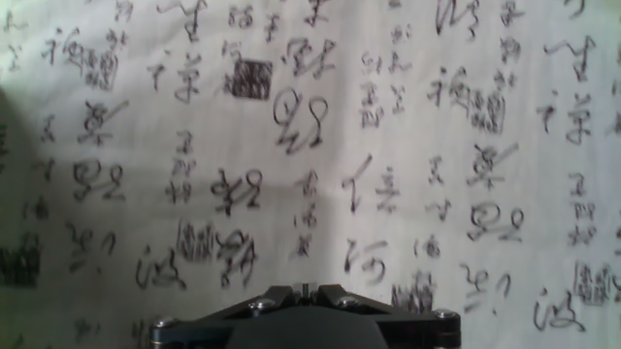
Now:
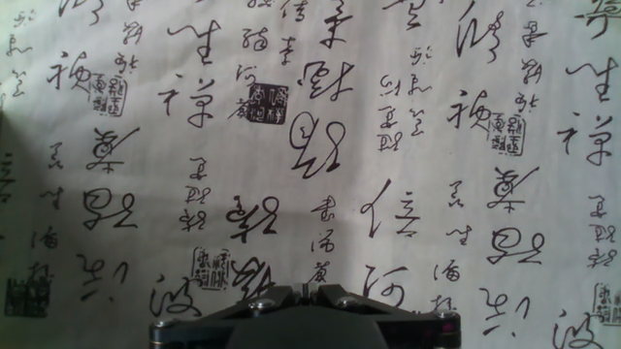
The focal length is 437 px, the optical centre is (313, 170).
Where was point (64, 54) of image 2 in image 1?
[58, 31]
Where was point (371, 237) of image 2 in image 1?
[352, 212]
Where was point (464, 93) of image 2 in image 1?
[443, 71]
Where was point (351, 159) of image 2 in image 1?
[333, 135]
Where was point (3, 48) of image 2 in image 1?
[1, 25]
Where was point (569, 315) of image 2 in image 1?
[550, 294]
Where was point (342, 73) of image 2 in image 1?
[324, 50]
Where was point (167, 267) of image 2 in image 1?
[153, 238]
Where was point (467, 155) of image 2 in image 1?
[447, 132]
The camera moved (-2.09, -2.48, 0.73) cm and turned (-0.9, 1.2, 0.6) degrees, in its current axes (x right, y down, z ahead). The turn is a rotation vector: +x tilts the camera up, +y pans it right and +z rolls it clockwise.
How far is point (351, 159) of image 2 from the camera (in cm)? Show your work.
Same point in image 1: (333, 135)
Lens distortion: small
Corrected for the turn = (333, 135) rotated by (0.9, -1.2, -0.6) degrees = (323, 128)
Shift in y = 128 - 159 = -31 px
Pixels from centre = 128 - 170 = -42 px
Depth = (focal length · move down - pixels from centre · move ahead) / shift = (437 · (-2.48) - (-42) · 0.73) / (-31) = (-1083.76 - (-30.66)) / (-31) = -1053.1 / (-31) = 34.0 cm
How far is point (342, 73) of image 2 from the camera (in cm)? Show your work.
Same point in image 1: (324, 50)
Lens distortion: small
Corrected for the turn = (324, 50) rotated by (0.9, -1.2, -0.6) degrees = (314, 43)
Shift in y = 43 - 73 = -30 px
Pixels from centre = 43 - 170 = -127 px
Depth = (focal length · move down - pixels from centre · move ahead) / shift = (437 · (-2.48) - (-127) · 0.73) / (-30) = (-1083.76 - (-92.71)) / (-30) = -991.05 / (-30) = 33.0 cm
